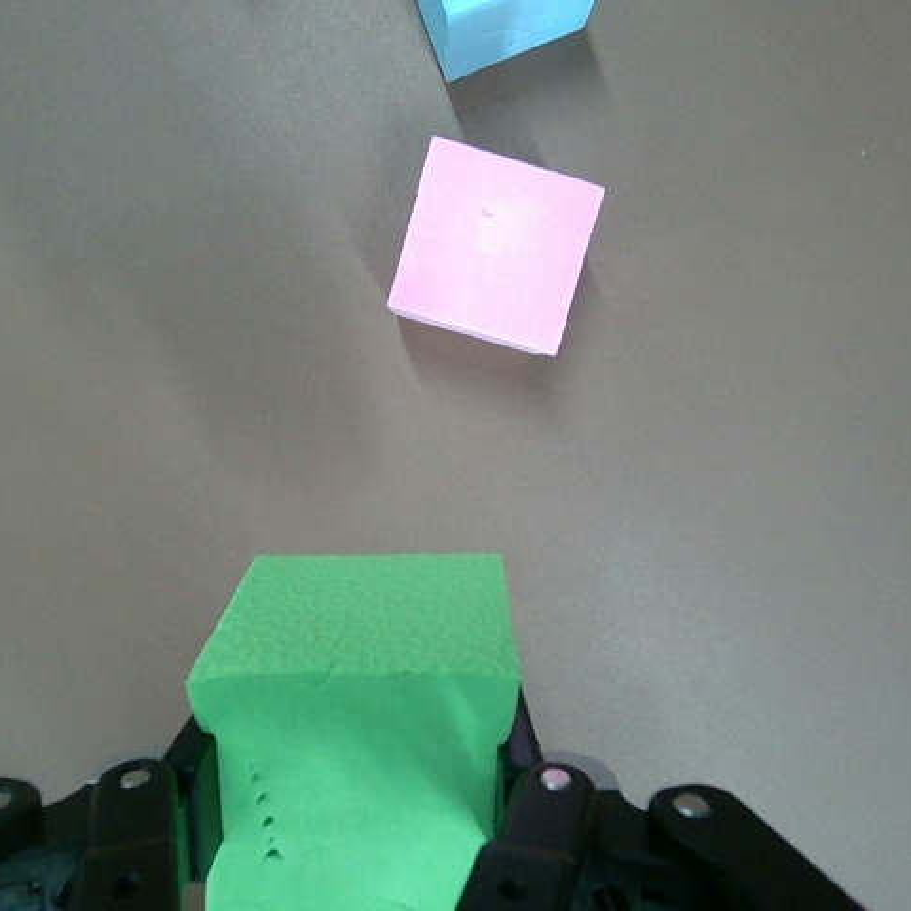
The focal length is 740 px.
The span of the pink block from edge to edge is 6.0 centimeters.
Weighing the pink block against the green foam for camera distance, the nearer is the green foam.
